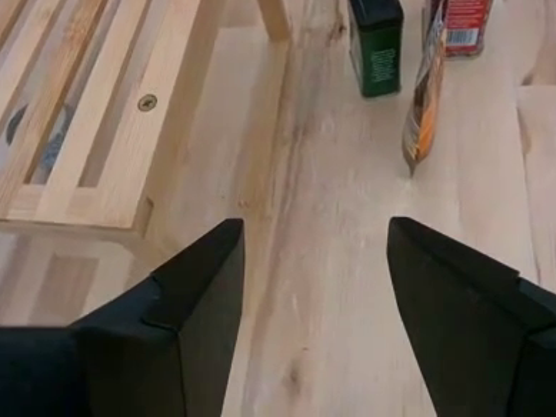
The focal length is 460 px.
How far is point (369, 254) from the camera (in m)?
0.33
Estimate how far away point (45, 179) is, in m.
0.21
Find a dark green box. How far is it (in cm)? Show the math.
Position in the image: (376, 30)
Endpoints: (350, 33), (401, 29)
Span in pixels = √((401 − 350)² + (33 − 29)²) = 51 px
Real span ≈ 3.6 cm
Distance from the camera = focal length × real span / span in pixels = 460 × 3.6 / 51 = 32.5 cm
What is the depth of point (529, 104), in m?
0.36
